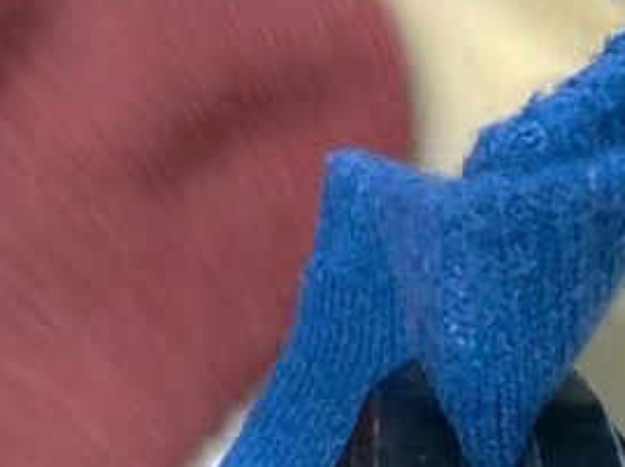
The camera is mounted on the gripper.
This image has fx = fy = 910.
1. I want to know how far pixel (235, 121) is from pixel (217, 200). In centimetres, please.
1.1 cm
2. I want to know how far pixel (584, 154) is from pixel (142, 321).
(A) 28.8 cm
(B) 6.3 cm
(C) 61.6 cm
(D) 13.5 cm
(B) 6.3 cm
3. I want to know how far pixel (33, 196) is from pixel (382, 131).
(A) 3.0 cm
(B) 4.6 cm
(B) 4.6 cm
